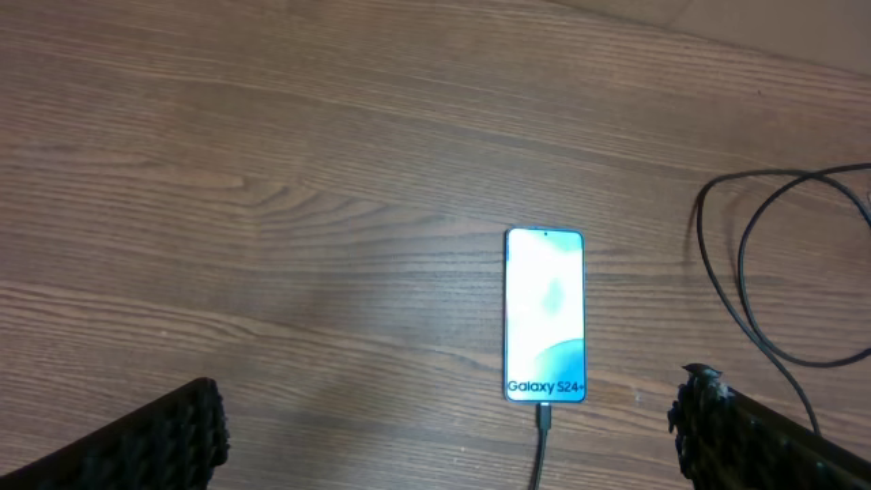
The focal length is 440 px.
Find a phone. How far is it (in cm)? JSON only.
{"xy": [546, 346], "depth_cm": 39.9}
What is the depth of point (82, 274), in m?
0.368
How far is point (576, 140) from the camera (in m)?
0.446
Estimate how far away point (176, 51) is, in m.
0.410
